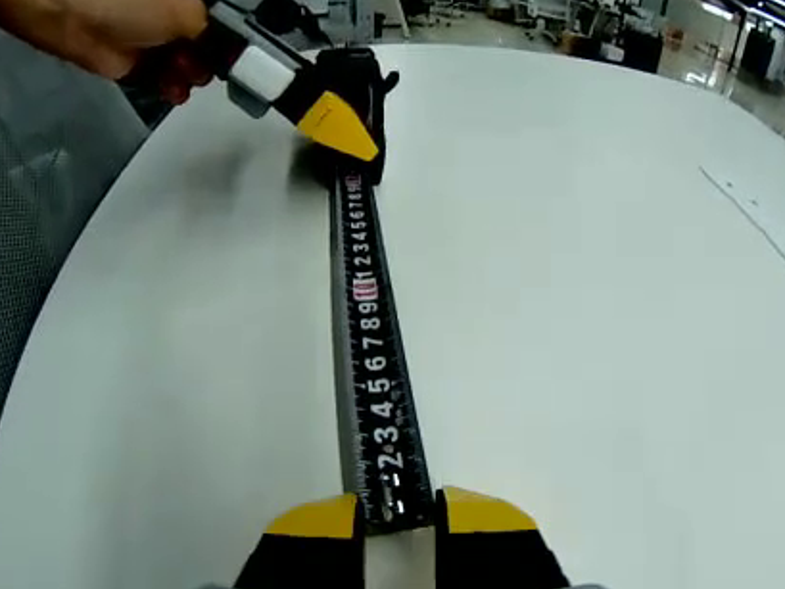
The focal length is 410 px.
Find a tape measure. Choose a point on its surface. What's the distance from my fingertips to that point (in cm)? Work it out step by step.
Where the fingertips would meet: pixel (417, 486), depth ≈ 12.5 cm
Tape measure: pixel (379, 423), depth ≈ 13.4 cm
Forward = object depth - fingertip depth = 13.4 - 12.5 = 0.9 cm
Right of the fingertips ≈ -1.3 cm
Down from the fingertips ≈ -2.0 cm
Total distance = √(forward² + right² + down²) = √(0.9² + (-1.3)² + (-2.0)²) = 2.5 cm
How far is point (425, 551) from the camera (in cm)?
12.1
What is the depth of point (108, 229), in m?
0.239
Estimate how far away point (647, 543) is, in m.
0.118
